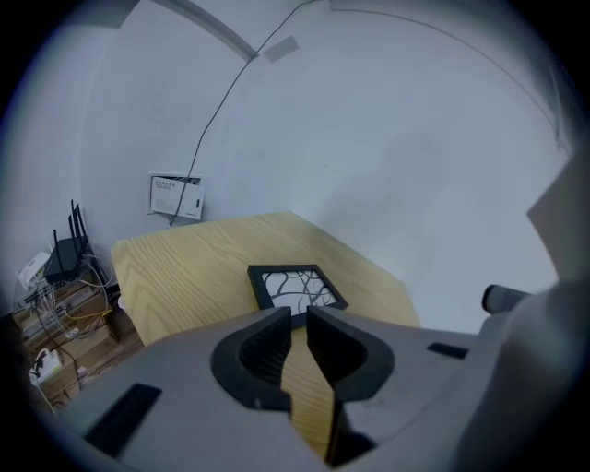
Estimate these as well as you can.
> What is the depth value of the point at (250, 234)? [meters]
About 0.315m
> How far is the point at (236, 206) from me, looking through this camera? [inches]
About 29.7in
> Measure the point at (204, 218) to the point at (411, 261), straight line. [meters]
About 1.212m
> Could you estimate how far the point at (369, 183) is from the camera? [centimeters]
About 47.6cm
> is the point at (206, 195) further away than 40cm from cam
Yes
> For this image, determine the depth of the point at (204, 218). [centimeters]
About 87.4cm
